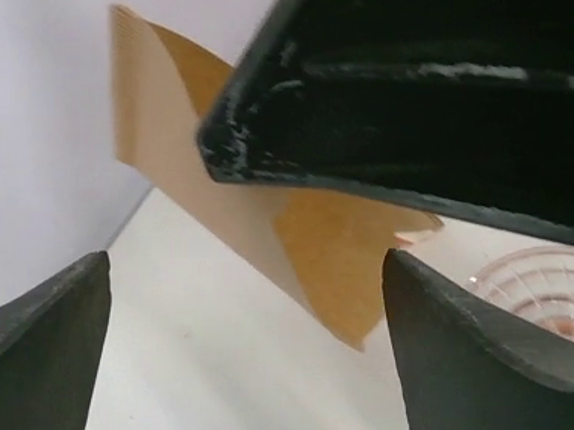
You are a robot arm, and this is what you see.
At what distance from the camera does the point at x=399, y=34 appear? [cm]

8.8 cm, roughly.

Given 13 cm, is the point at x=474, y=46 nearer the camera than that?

Yes

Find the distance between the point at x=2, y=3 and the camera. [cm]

Its depth is about 53.5 cm.

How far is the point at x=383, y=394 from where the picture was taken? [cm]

It's 52.5 cm away.

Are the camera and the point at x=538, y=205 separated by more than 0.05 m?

Yes

